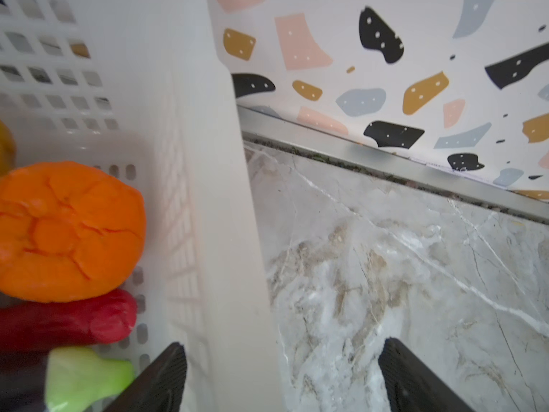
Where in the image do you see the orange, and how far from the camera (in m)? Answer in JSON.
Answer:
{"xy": [62, 230], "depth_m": 0.098}

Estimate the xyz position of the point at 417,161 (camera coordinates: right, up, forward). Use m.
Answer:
(0.160, 0.046, 0.265)

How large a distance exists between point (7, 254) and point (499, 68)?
0.282 m

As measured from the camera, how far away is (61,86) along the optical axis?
128 mm

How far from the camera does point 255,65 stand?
18.5cm

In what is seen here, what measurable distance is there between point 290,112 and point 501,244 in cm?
25.4

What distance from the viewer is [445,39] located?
5.99 inches

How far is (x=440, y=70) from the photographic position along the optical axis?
0.560ft

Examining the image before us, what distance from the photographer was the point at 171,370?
8.0cm

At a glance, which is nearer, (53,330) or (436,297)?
(53,330)

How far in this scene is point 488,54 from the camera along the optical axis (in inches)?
6.18

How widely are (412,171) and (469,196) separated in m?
0.082

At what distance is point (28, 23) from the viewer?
107mm

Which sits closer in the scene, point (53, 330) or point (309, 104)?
point (53, 330)

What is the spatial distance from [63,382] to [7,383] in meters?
0.018

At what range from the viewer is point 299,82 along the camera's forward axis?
195 mm

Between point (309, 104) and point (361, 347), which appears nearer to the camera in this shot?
point (361, 347)

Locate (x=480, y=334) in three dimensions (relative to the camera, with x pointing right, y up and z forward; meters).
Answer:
(0.189, -0.110, 0.209)
